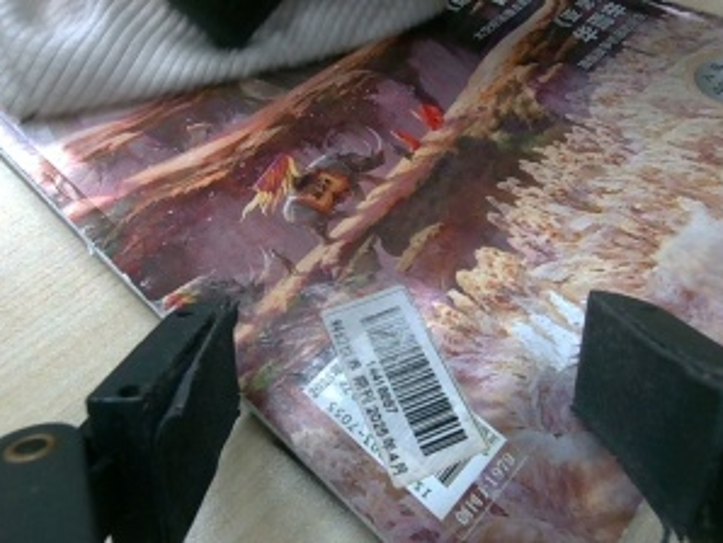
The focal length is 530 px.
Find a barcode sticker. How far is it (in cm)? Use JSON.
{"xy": [406, 396], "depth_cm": 10.4}
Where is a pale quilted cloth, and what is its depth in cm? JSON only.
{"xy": [86, 54], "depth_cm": 14.6}
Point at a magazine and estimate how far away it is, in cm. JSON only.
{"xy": [556, 149], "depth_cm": 14.0}
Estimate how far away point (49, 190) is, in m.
0.14
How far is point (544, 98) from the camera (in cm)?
15.2
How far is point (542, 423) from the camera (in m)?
0.10
